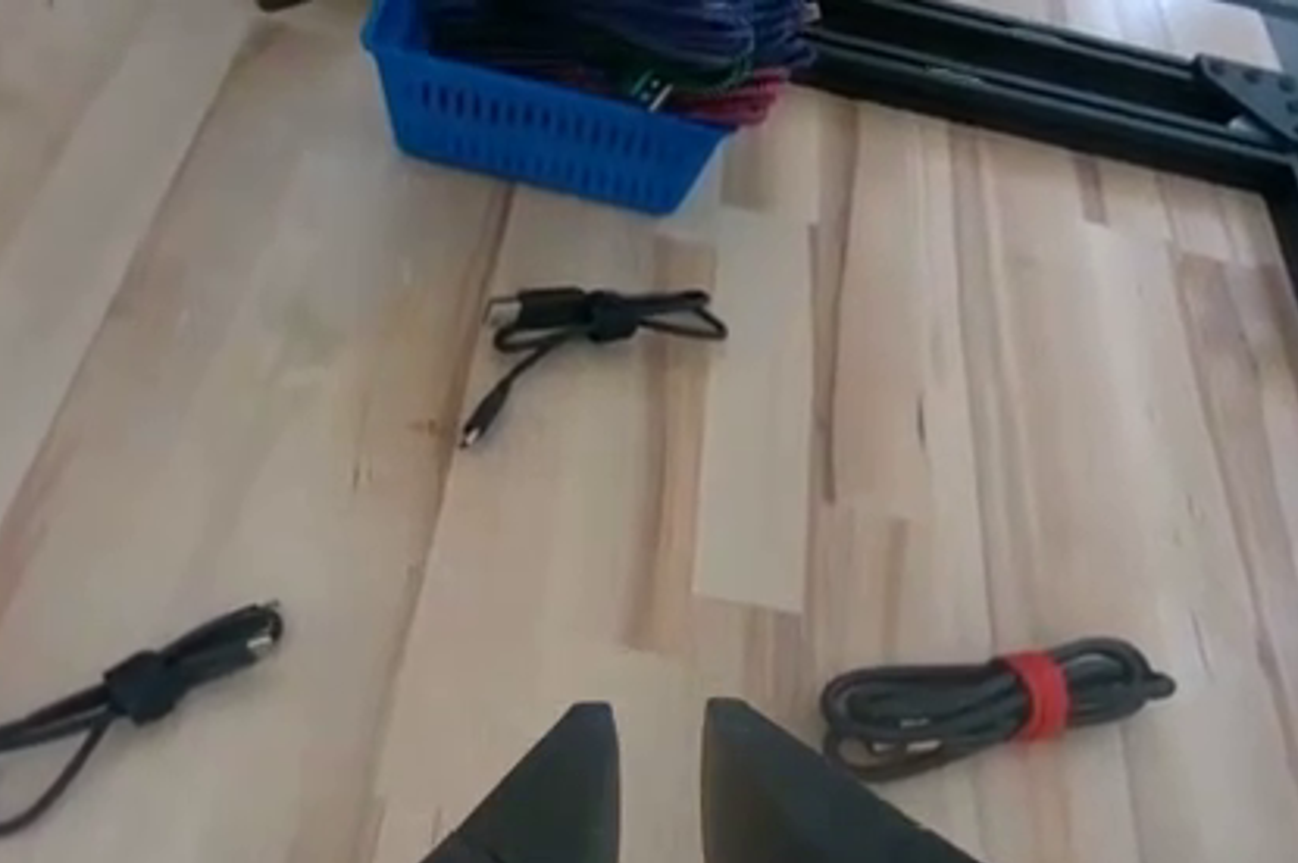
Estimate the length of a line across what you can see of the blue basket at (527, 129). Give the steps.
Actual span ≈ 13.7 cm
Edges: (375, 61), (688, 190)
Span in pixels = √((688 - 375)² + (190 - 61)²) = 339 px
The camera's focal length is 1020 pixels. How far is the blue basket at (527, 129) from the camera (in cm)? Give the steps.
Depth = focal length × actual span / span in pixels = 1020 × 13.7 / 339 = 41.2 cm
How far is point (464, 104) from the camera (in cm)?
40.9
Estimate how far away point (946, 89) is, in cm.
51.9
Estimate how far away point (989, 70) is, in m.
0.55
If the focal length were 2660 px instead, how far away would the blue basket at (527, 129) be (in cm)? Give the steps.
Depth = focal length × actual span / span in pixels = 2660 × 13.7 / 339 = 107.5 cm
